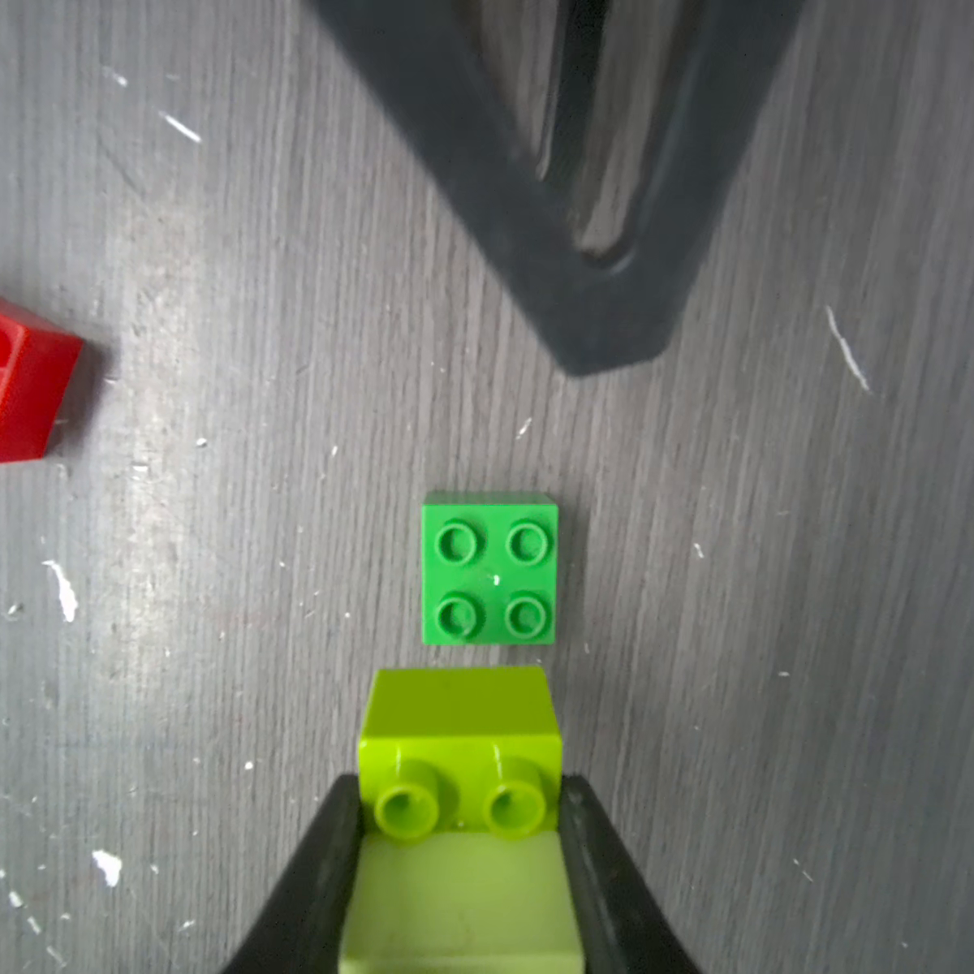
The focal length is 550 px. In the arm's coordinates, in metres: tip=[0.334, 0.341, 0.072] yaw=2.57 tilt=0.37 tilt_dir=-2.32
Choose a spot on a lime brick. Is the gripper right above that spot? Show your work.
Lime brick: at (463, 904)
Where the gripper would land: (485, 801)
Offset right in the image ≈ -0.004 m
Offset up in the image ≈ 0.000 m
Image right, in the arm's axes = (cos(yaw), sin(yaw)) = (cos(2.57), sin(2.57)) = (-0.841, 0.541)
Image up, in the arm's axes = (-sin(yaw), cos(yaw)) = (-0.541, -0.841)
Move = offset right * image right + offset up * image up = -0.004 * (-0.841, 0.541) + 0.000 * (-0.541, -0.841) = (0.003, -0.002) m
New position = tip + move = (0.334, 0.341) + (0.003, -0.002) = (0.337, 0.339) m
Distance to move = sqrt(0.003^2 + (-0.002)^2) = 0.004 m
Lined up (within 0.02 m)? 0.004 < 0.02, so yes
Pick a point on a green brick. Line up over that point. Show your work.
Green brick: at (489, 536)
Where the gripper would land: (485, 801)
Offset right in the image ≈ 0.002 m
Offset up in the image ≈ 0.038 m
Image right, in the arm's axes = (cos(yaw), sin(yaw)) = (cos(2.57), sin(2.57)) = (-0.841, 0.541)
Image up, in the arm's axes = (-sin(yaw), cos(yaw)) = (-0.541, -0.841)
Move = offset right * image right + offset up * image up = 0.002 * (-0.841, 0.541) + 0.038 * (-0.541, -0.841) = (-0.022, -0.031) m
New position = tip + move = (0.334, 0.341) + (-0.022, -0.031) = (0.312, 0.310) m
Distance to move = sqrt((-0.022)^2 + (-0.031)^2) = 0.038 m
Lined up before the move (within 0.02 m)? 0.038 >= 0.02, so no
